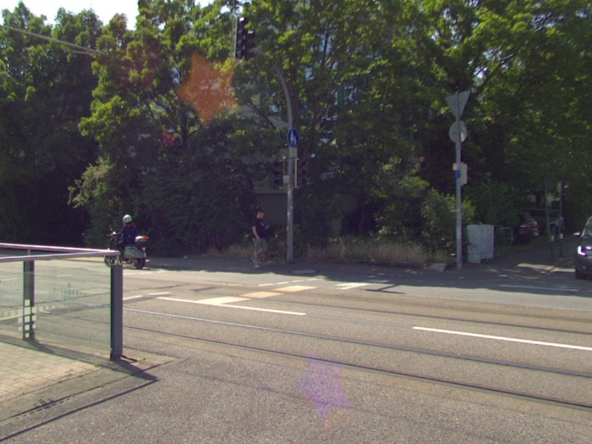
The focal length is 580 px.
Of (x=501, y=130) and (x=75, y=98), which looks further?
(x=75, y=98)

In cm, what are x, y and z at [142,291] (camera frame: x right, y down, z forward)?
(-257, 114, 946)

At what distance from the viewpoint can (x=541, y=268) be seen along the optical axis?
56.8 feet

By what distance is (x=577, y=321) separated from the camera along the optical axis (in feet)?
25.9

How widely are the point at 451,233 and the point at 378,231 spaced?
329 centimetres

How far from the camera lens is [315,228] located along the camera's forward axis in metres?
19.9

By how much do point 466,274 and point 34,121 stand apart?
897 inches

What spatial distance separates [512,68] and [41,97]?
22.2m

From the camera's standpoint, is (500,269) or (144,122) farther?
(144,122)

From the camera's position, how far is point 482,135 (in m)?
24.1

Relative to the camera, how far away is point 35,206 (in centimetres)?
2848

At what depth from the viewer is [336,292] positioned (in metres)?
10.2

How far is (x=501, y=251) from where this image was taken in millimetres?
20846

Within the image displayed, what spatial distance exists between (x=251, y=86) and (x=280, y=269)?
19.0ft

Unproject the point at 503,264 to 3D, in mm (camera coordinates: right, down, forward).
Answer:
(5699, 1160, 17562)

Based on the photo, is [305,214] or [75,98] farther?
[75,98]

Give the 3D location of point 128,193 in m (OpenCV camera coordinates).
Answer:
(-7.00, -1.17, 23.45)

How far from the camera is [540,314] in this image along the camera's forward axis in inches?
328

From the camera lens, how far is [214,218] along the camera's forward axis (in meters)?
20.4

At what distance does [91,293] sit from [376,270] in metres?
8.76

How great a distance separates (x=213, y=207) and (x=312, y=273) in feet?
18.9

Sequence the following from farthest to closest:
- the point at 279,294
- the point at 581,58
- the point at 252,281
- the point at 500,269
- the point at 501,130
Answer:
the point at 501,130 → the point at 581,58 → the point at 500,269 → the point at 252,281 → the point at 279,294

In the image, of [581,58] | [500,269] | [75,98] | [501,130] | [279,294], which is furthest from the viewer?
[75,98]
